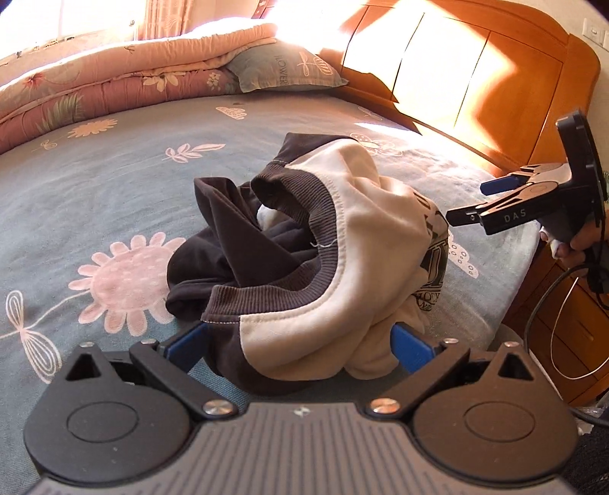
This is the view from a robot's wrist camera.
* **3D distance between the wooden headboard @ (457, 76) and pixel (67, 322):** 107 cm.
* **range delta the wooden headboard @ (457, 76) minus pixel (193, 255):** 43 cm.
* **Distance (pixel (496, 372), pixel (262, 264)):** 14 cm.
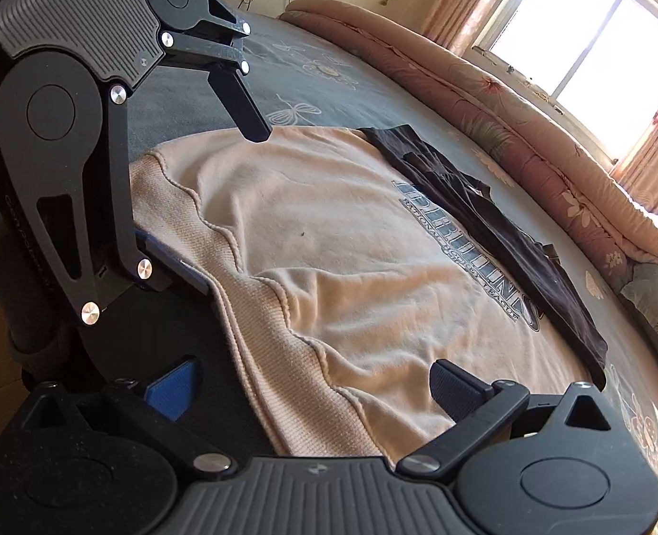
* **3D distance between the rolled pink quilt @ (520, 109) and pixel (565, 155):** 19 cm.
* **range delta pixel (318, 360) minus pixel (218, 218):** -4 cm.
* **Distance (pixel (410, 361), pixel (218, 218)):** 15 cm.
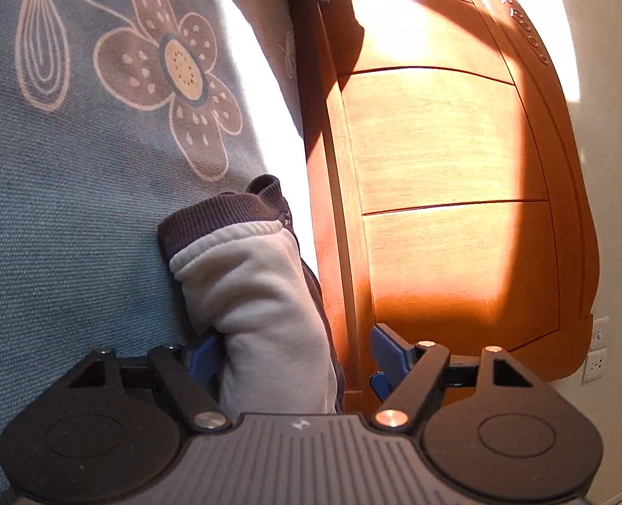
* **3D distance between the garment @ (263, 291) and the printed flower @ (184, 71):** 16 cm.
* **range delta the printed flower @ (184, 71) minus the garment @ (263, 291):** 4 cm.
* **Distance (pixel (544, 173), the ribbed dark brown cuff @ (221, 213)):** 63 cm.
